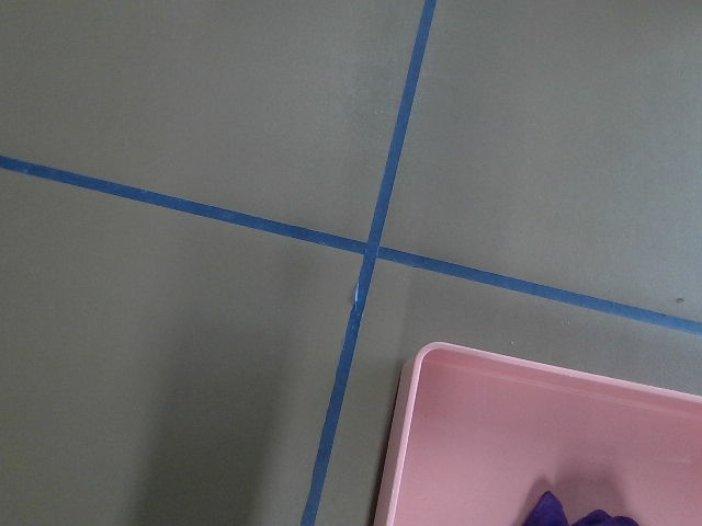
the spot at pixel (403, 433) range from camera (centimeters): 29.7
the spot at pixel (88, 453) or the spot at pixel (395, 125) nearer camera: spot at pixel (88, 453)
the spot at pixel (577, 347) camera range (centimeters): 40.7
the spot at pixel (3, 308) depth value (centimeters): 38.9
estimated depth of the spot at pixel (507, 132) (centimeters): 43.7
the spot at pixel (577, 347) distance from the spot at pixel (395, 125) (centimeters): 23.6
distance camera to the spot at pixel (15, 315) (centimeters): 38.8
